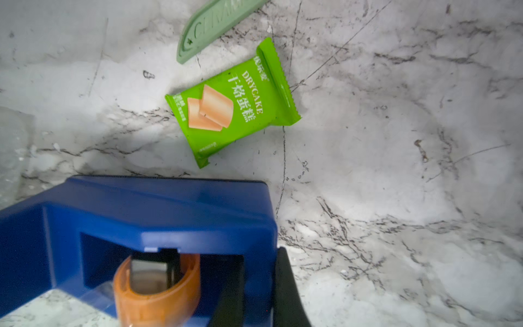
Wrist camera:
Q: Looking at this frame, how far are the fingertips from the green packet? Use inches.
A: 3.4 inches
